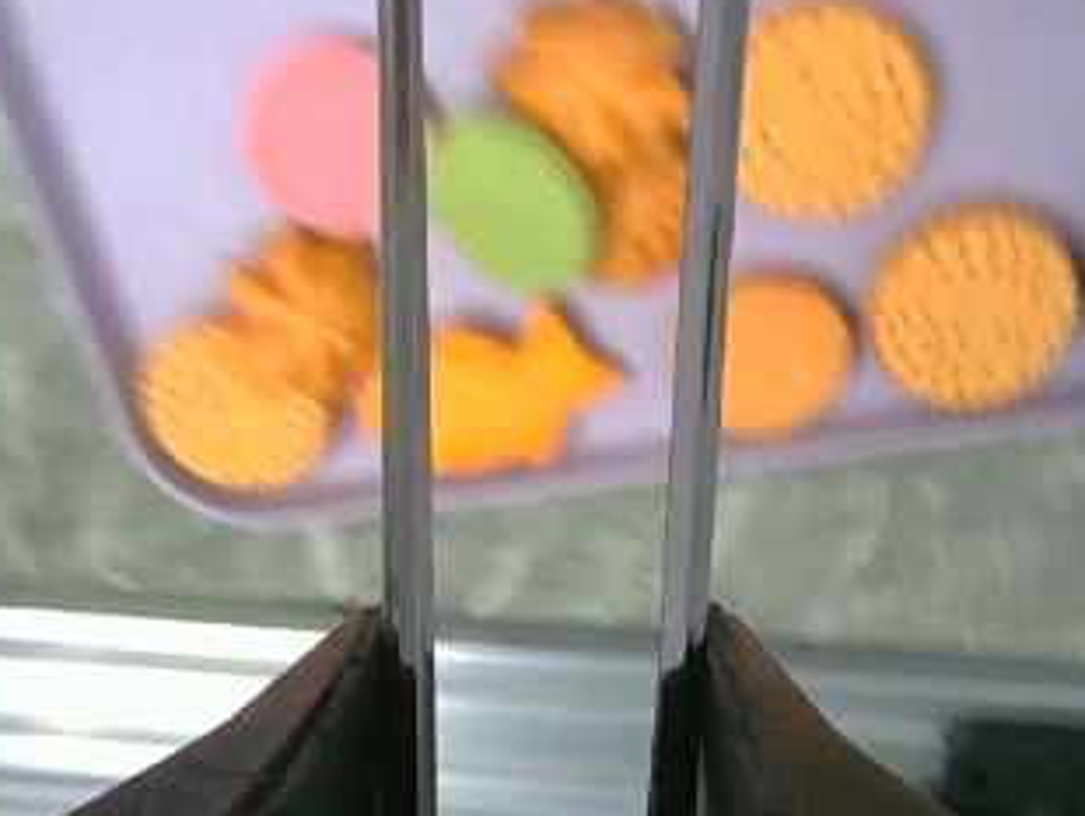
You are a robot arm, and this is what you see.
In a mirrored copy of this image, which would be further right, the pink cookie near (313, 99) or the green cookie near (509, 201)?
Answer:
The pink cookie
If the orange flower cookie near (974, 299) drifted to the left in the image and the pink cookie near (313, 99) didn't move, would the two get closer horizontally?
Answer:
Yes
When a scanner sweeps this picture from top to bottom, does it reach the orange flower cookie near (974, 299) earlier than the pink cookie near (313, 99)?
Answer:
No
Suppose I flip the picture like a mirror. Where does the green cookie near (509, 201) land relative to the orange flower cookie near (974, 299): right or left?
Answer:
Right
